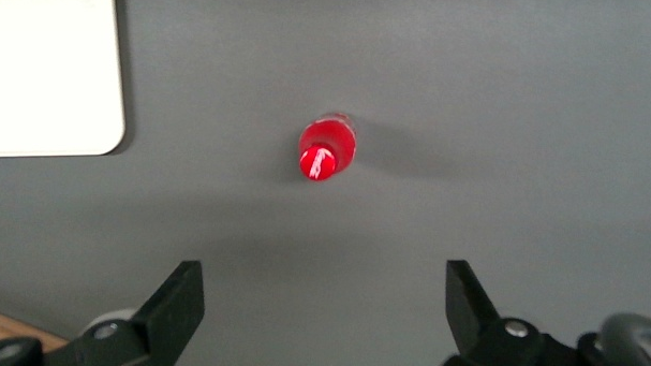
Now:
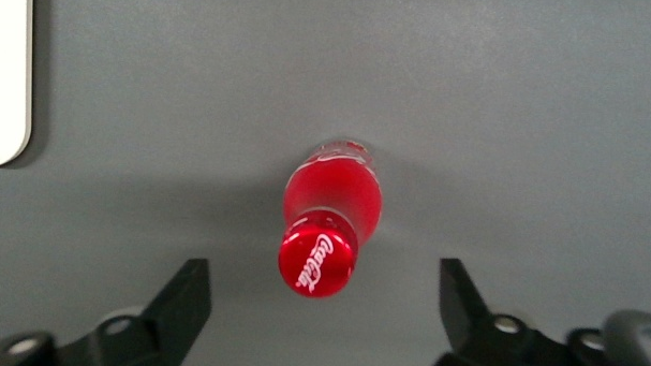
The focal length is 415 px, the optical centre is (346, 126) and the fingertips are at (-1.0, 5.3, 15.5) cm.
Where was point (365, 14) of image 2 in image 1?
[340, 27]
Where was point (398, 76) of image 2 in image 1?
[366, 67]
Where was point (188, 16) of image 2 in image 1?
[221, 40]
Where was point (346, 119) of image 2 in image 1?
[334, 99]
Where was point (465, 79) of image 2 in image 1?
[411, 65]
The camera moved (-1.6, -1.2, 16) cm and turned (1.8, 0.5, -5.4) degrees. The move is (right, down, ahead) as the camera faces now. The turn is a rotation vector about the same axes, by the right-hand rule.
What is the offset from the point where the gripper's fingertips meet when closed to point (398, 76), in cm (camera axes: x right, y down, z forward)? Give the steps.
In image 1: (366, 67)
Lens distortion: small
With the camera's turn undone = (366, 67) rotated by (-1.8, -0.5, 5.4) degrees = (367, 82)
Parallax in x = 367 - 398 = -31 px
Pixels from centre = 367 - 346 = 21 px
Depth = (focal length * move right - pixels from centre * move ahead) / parallax = (415 * (-1.6) - 21 * 16) / (-31) = (-664 - 336) / (-31) = -1000 / (-31) = 32.3 cm
Right of the camera = (x - centre x) * depth / focal length = (398 - 346) * 32.3 / 415 = 4.0 cm
Down from the camera = (y - centre y) * depth / focal length = (76 - 126) * 32.3 / 415 = -3.9 cm
From the fingertips = (right, down, depth) - fingertips = (4.0, -3.9, 32.3) - (-1.0, 5.3, 15.5) = (5.0, -9.2, 16.8) cm
If I closed now, would that point be between the fingertips? no
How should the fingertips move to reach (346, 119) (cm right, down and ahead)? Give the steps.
In image 1: (334, 99)
Lens distortion: small
With the camera's turn undone = (334, 99) rotated by (-1.8, -0.5, 5.4) degrees = (332, 111)
Parallax in x = 332 - 346 = -14 px
Pixels from centre = 332 - 346 = -14 px
Depth = (focal length * move right - pixels from centre * move ahead) / parallax = (415 * (-1.6) - (-14) * 16) / (-14) = (-664 - (-224)) / (-14) = -440 / (-14) = 31.4 cm
Right of the camera = (x - centre x) * depth / focal length = (346 - 346) * 31.4 / 415 = 0.0 cm
Down from the camera = (y - centre y) * depth / focal length = (119 - 126) * 31.4 / 415 = -0.5 cm
From the fingertips = (right, down, depth) - fingertips = (0.0, -0.5, 31.4) - (-1.0, 5.3, 15.5) = (1.0, -5.8, 15.9) cm
If I closed now, would that point be between the fingertips? no
